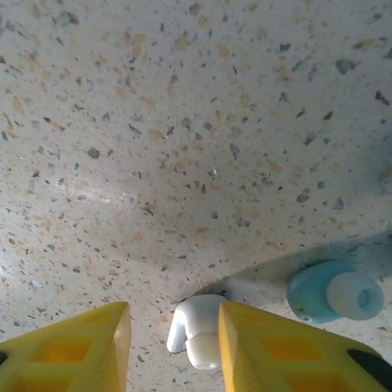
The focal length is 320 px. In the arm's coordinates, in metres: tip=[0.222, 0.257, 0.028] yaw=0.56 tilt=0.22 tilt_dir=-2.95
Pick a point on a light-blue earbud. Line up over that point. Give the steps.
Light-blue earbud: at (336, 296)
Going straight down, the gripper lands at: (184, 281)
Offset right in the image ≈ 0.042 m
Offset up in the image ≈ 0.013 m (measured parallel to the ground, though from here the point appears below the landing spot)
Image right, in the arm's axes = (cos(yaw), sin(yaw)) = (cos(0.56), sin(0.56)) = (0.847, 0.531)
Image up, in the arm's axes = (-sin(yaw), cos(yaw)) = (-0.531, 0.847)
Move = offset right * image right + offset up * image up = 0.042 * (0.847, 0.531) + 0.013 * (-0.531, 0.847) = (0.029, 0.033) m
Goal = tip + move = (0.222, 0.257) + (0.029, 0.033) = (0.251, 0.290) m
Distance to move = sqrt(0.029^2 + 0.033^2) = 0.044 m
Lined up before moving (within 0.02 m)? 0.044 >= 0.02, so no
